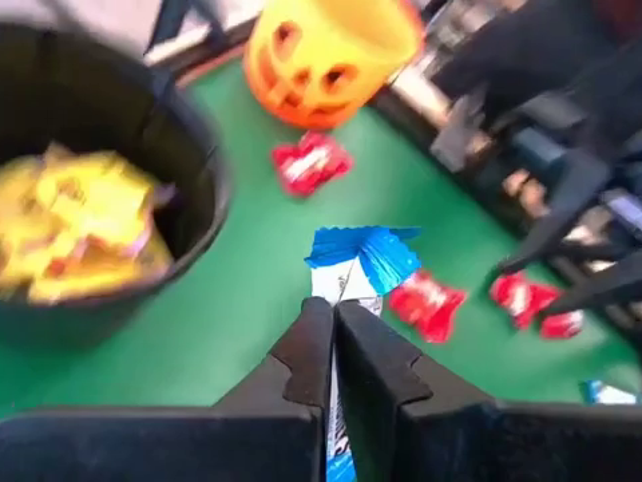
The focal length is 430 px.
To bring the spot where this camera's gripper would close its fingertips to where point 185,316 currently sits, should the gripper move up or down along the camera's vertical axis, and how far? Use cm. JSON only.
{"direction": "down", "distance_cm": 4.0}

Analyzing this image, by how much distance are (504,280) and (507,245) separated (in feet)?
0.270

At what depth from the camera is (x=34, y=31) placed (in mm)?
240

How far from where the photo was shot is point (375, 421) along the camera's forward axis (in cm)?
7.0

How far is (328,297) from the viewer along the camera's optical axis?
107 millimetres

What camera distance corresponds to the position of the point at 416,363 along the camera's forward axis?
0.234ft

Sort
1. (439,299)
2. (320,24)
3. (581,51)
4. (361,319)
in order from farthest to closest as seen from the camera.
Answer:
(581,51), (439,299), (320,24), (361,319)

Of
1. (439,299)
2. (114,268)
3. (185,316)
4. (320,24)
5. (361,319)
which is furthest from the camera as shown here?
(439,299)

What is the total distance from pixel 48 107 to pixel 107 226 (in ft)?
0.328

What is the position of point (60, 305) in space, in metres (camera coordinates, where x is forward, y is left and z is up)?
(0.173, 0.108, -0.027)

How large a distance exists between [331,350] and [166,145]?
0.840 ft

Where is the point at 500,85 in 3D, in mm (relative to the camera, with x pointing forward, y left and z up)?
(875, -354, 308)

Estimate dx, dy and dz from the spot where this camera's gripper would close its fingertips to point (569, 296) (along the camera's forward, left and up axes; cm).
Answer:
(13.1, -13.0, -1.0)

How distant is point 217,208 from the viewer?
0.776 ft

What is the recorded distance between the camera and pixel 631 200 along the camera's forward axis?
0.260m

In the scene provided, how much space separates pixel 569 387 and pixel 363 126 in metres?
0.420

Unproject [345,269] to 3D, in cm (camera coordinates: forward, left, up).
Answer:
(11.5, -0.6, -0.8)

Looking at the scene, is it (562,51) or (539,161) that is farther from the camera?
(562,51)

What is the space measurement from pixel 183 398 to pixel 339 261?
24.5 cm

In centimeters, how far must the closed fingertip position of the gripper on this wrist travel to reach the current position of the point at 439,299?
39.3

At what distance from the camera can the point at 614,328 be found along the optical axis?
67.2 centimetres

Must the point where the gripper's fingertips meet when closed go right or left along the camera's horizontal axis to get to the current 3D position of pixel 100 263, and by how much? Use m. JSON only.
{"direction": "left", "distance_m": 0.137}

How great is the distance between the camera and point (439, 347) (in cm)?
46.6

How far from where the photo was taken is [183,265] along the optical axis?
20.8 cm

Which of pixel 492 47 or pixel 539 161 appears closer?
pixel 539 161

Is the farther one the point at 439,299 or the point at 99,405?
the point at 439,299

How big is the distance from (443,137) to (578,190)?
0.417 meters
